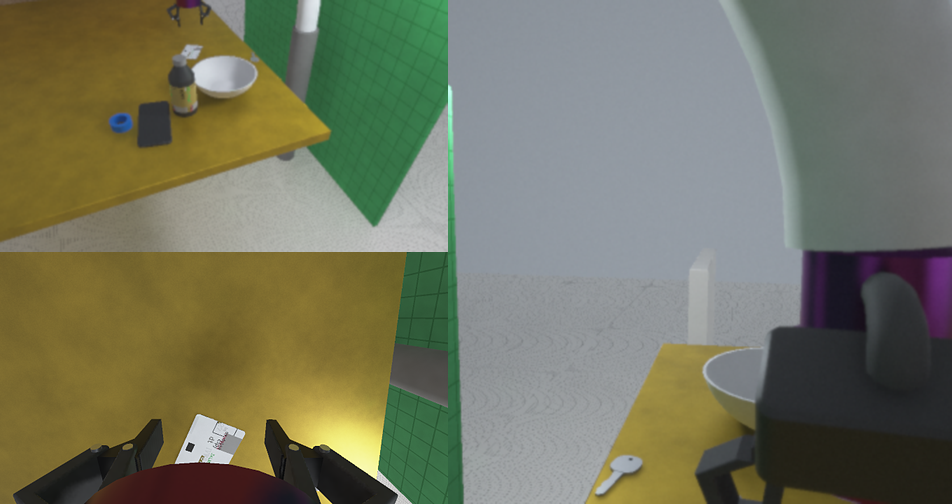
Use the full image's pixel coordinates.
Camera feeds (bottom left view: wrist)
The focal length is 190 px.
Any idea how far point (29, 429) is from the card @ (210, 442)?
Answer:
roughly 18.6 centimeters
If I'm looking through this camera, how far away is the card @ (210, 442)?
Answer:
roughly 19.4 centimeters
Please determine how far apart point (50, 268) and point (413, 442) are.
Answer:
roughly 83.7 centimeters
Which is nearer in depth, point (289, 316) or point (413, 442)?
Answer:
point (289, 316)
When you look at this photo, can you tell me which of the two, point (29, 429) or point (50, 268), is positioned farther away from the camera that took it?
Answer:
point (29, 429)
